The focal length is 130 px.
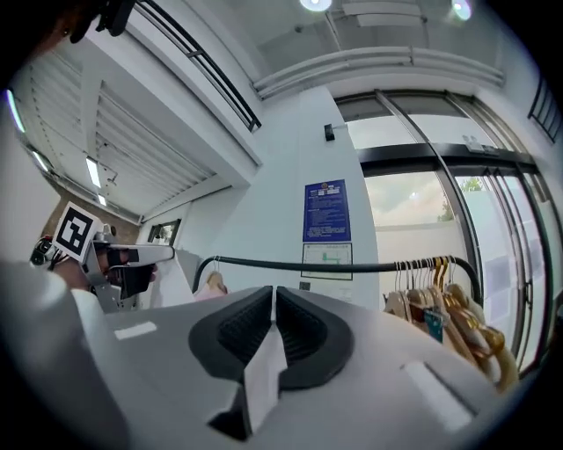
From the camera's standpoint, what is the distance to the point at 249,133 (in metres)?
1.21

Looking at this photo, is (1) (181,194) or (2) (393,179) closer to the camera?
(2) (393,179)

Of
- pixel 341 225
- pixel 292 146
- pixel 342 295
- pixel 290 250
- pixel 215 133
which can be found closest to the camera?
pixel 342 295

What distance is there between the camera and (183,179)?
174.4 centimetres

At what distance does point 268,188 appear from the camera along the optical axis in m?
1.19

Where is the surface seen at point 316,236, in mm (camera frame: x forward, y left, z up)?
(813, -226, -89)

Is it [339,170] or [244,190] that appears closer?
[339,170]

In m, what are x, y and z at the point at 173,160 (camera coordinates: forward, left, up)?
(1.363, 1.383, 0.813)

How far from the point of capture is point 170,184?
6.068 feet

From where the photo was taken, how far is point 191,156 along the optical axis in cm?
132.9

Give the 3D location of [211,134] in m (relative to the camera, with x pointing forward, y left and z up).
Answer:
(0.917, 0.572, 0.743)

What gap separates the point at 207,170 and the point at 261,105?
193.6 cm

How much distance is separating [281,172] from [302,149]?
0.32m

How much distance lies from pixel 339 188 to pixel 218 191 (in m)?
1.44

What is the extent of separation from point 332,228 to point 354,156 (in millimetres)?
631

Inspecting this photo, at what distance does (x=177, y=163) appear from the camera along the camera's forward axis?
1417mm

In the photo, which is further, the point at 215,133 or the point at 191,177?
the point at 191,177

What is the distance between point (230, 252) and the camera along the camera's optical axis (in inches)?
43.74

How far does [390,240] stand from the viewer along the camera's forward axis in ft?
2.86

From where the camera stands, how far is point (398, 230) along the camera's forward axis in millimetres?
860

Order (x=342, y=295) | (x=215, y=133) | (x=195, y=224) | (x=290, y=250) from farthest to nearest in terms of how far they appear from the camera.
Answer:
(x=195, y=224) → (x=215, y=133) → (x=290, y=250) → (x=342, y=295)

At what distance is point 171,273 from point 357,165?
3.746 feet

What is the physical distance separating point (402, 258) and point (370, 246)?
461 millimetres
